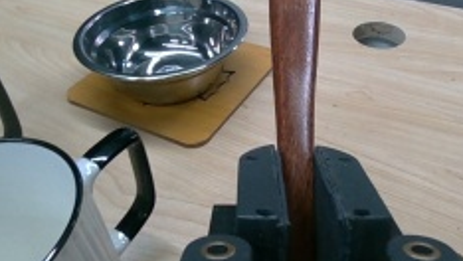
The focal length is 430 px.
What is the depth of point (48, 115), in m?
0.345
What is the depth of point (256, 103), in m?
0.346
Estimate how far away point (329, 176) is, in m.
0.087
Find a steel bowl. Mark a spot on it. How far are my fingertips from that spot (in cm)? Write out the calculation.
Where the fingertips would meet: pixel (291, 178), depth ~ 11.2 cm
Steel bowl: pixel (159, 40), depth ~ 37.6 cm
Forward = object depth - fingertip depth = 37.6 - 11.2 = 26.4 cm
Right of the fingertips ~ -9.5 cm
Down from the fingertips ~ -10.6 cm
Total distance = sqrt(forward**2 + right**2 + down**2) = sqrt(26.4**2 + (-9.5)**2 + (-10.6)**2) = 30.0 cm
